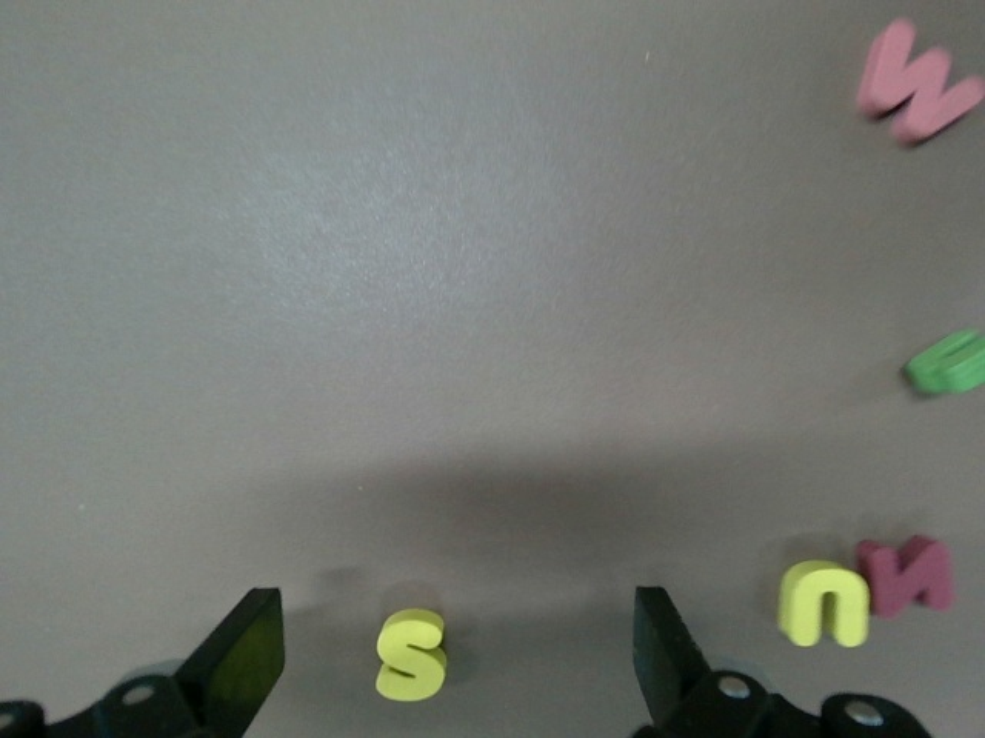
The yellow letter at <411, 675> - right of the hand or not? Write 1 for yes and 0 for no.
0
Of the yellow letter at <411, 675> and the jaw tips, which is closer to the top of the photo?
The jaw tips.
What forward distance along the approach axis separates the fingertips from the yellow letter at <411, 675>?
About 8 millimeters.
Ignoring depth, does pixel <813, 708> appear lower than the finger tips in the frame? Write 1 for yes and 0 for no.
1.
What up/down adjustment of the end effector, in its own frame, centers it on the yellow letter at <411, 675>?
27 millimeters down.
